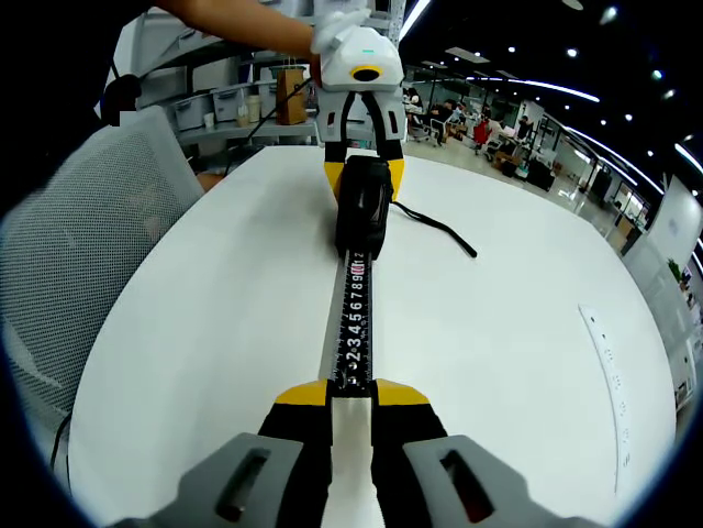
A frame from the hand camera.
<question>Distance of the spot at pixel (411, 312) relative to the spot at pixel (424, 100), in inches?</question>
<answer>234.9 inches</answer>
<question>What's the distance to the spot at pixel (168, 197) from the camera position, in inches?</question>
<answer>10.1 inches</answer>
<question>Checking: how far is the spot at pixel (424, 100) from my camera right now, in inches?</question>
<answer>166.5 inches</answer>
